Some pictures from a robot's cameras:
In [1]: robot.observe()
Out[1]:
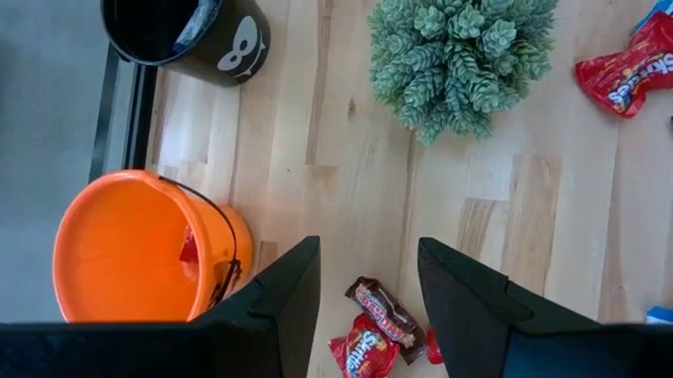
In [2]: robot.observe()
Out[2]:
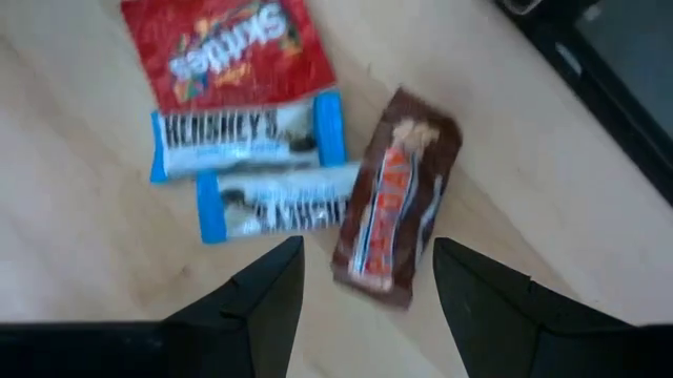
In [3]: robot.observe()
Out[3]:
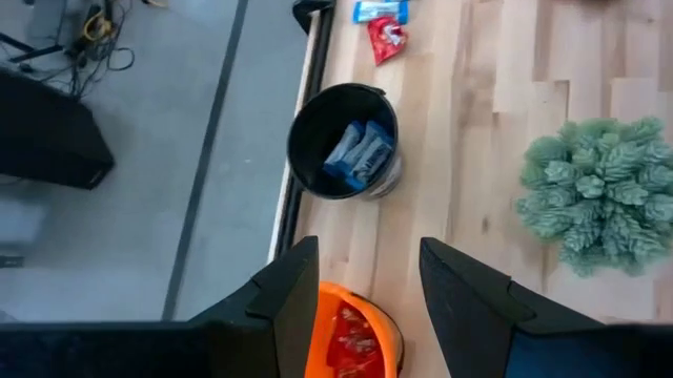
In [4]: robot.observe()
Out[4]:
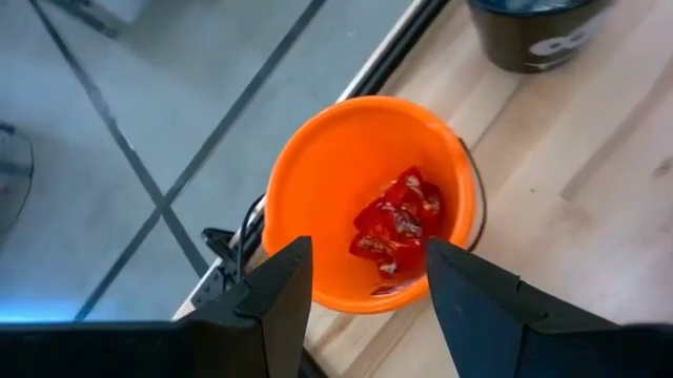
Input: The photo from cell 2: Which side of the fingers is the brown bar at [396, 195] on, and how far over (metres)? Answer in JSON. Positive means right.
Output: {"right_m": 0.014}
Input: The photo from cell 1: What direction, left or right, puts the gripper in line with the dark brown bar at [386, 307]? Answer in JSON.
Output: {"result": "right"}
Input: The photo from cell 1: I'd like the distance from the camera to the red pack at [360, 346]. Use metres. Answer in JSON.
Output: {"result_m": 0.348}
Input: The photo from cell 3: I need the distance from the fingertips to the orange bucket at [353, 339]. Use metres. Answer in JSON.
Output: {"result_m": 0.369}
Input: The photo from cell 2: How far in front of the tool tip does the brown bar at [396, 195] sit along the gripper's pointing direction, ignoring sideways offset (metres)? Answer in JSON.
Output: {"result_m": 0.041}
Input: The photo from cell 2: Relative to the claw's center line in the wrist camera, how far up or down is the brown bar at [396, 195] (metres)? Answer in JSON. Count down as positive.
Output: {"down_m": -0.004}
